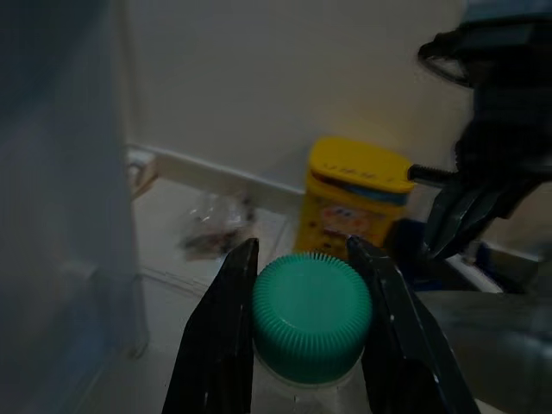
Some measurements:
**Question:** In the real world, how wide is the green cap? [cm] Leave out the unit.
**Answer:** 2.6

